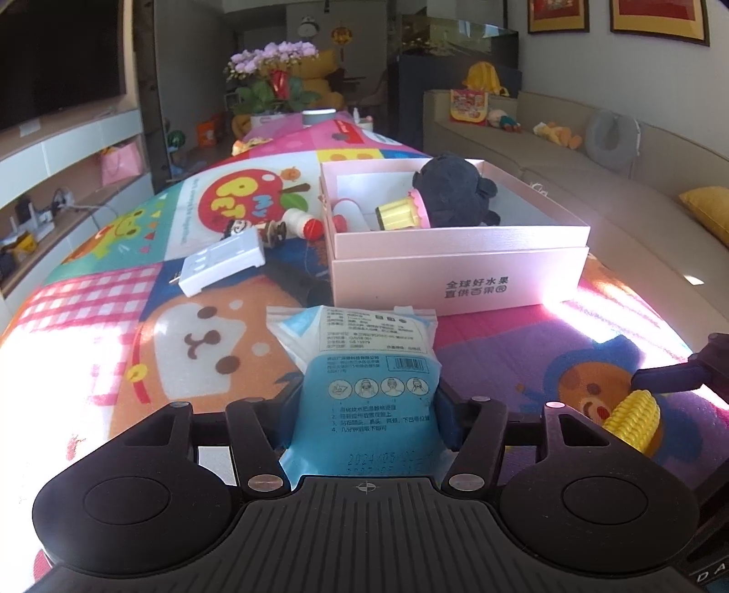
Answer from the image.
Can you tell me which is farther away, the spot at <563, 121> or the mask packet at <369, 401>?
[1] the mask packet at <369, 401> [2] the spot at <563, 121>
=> 2
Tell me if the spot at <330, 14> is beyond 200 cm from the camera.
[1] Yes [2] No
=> 1
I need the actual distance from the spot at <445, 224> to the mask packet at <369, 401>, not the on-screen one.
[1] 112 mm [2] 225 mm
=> 2
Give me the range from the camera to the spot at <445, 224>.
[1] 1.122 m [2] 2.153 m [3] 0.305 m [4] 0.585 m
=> 3
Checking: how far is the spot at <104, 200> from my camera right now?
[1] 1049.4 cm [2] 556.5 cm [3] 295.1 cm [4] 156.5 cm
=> 4
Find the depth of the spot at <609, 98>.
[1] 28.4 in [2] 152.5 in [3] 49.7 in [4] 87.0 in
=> 3
